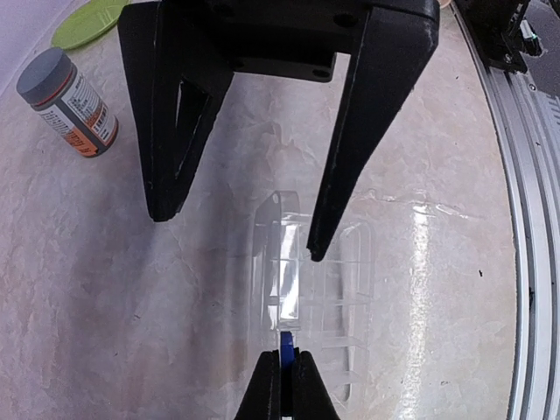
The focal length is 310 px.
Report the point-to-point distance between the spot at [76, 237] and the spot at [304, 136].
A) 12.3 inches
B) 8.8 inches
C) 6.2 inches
B)
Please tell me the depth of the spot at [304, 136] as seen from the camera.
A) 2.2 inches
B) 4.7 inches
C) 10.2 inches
C)
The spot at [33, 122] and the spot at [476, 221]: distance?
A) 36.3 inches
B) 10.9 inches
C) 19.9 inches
C)
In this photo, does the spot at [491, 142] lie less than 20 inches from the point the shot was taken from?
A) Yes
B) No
A)
